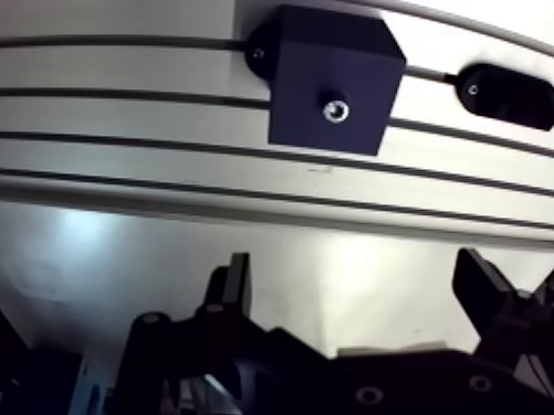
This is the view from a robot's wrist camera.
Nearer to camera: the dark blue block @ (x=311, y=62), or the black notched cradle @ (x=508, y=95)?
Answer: the dark blue block
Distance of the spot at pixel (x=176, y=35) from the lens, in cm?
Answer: 28.9 cm
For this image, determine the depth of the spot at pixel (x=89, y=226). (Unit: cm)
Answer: 42.4 cm
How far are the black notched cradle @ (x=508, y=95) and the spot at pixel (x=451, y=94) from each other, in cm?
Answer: 4.9 cm
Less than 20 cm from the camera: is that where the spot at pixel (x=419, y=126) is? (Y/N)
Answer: N
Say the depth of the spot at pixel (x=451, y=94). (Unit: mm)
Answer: 317 mm
